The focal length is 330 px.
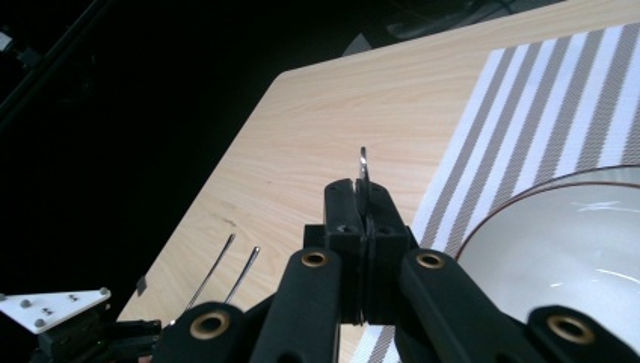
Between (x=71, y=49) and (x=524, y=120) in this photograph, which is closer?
(x=524, y=120)

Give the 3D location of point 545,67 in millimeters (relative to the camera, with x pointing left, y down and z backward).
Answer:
(-204, -103, -293)

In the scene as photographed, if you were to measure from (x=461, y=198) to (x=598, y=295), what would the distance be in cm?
11.9

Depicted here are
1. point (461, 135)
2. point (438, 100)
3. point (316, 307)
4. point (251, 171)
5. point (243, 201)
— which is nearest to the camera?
point (316, 307)

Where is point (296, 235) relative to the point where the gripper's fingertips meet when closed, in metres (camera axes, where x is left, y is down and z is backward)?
(0.036, 0.058, -0.280)

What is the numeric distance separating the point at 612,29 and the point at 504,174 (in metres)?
0.154

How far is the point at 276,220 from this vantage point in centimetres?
43.6

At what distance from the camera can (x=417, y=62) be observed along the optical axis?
42.3 cm

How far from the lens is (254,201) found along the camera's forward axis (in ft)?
1.645

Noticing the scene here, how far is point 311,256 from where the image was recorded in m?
0.073

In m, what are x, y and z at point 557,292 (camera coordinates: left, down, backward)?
(-0.130, 0.061, -0.178)

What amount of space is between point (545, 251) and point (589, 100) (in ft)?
0.508

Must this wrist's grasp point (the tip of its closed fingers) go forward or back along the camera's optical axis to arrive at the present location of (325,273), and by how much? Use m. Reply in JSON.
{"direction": "back", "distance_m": 0.046}

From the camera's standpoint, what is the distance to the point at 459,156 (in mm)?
302

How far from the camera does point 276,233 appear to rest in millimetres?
420

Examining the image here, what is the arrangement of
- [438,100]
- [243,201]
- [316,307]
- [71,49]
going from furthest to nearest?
[71,49] > [243,201] > [438,100] > [316,307]

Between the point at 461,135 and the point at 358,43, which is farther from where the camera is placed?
the point at 358,43

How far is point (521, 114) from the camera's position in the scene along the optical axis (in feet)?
0.929

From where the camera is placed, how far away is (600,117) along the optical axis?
240 mm

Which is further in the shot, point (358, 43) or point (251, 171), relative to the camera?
point (358, 43)

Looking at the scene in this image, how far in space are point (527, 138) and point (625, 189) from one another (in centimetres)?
13.6

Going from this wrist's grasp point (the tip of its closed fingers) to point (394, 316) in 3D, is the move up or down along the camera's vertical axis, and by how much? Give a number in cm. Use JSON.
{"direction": "down", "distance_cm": 2.6}

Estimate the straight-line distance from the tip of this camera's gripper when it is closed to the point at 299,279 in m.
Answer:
0.052

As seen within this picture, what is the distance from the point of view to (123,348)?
333 mm

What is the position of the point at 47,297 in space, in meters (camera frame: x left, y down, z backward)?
(0.256, 0.109, -0.307)

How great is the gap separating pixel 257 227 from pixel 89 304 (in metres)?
0.205
